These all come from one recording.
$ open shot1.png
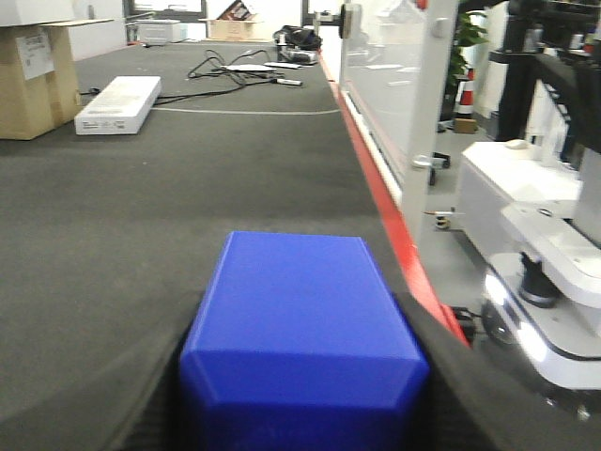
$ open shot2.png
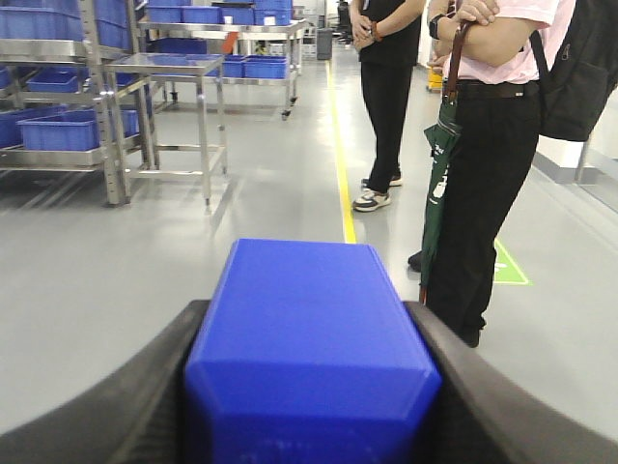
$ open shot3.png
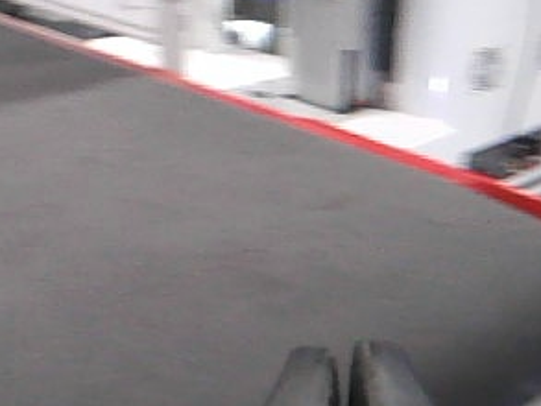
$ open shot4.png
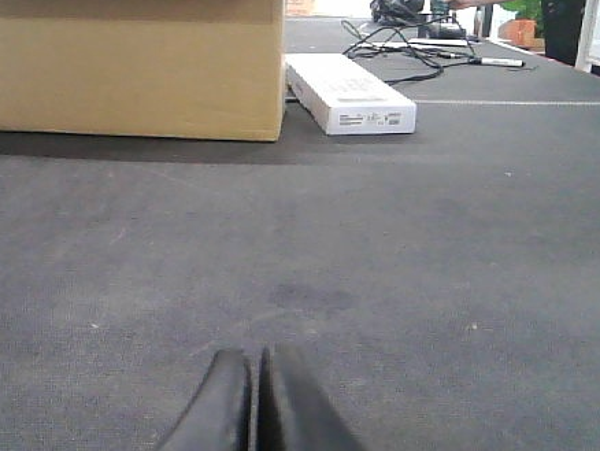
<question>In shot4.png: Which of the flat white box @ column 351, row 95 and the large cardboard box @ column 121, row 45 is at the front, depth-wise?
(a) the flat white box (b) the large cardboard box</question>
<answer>(b) the large cardboard box</answer>
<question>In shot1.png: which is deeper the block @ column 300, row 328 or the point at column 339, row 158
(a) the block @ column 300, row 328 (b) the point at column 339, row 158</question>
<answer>(b) the point at column 339, row 158</answer>
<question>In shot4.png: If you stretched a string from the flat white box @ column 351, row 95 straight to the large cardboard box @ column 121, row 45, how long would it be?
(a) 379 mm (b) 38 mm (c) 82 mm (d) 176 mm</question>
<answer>(a) 379 mm</answer>
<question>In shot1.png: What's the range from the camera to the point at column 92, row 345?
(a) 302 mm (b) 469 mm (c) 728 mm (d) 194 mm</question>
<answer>(b) 469 mm</answer>
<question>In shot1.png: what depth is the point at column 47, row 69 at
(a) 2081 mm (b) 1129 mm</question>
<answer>(b) 1129 mm</answer>
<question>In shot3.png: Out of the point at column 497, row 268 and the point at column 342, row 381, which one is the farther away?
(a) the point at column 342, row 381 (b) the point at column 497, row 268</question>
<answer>(b) the point at column 497, row 268</answer>
